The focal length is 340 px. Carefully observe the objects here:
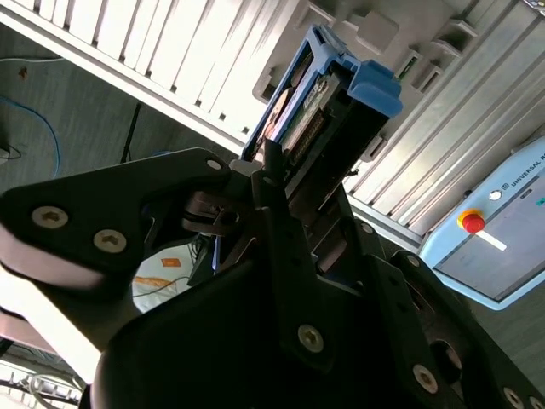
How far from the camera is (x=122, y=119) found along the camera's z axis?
54.22 inches

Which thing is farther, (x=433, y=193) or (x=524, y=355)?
(x=524, y=355)

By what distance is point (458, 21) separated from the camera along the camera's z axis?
382 mm

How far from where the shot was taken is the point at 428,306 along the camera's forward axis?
106 millimetres

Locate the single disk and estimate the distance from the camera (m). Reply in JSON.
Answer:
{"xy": [300, 106], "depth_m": 0.164}

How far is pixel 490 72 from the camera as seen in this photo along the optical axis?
0.438m

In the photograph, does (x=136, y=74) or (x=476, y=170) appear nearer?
(x=136, y=74)

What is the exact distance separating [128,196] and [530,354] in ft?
8.691

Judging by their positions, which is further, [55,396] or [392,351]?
[55,396]

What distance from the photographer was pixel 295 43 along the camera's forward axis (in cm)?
43.3

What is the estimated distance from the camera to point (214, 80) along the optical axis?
0.475m

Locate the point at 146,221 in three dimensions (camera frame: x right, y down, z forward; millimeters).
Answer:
(-34, 5, 90)

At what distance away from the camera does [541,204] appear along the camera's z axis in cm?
50.5

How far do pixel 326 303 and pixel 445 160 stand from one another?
19.63 inches

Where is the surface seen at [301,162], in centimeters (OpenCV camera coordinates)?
(1.2, -1.6, 13.8)

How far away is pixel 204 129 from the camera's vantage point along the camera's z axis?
1.685ft

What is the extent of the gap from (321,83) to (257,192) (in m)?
0.068

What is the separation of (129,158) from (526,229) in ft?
4.342
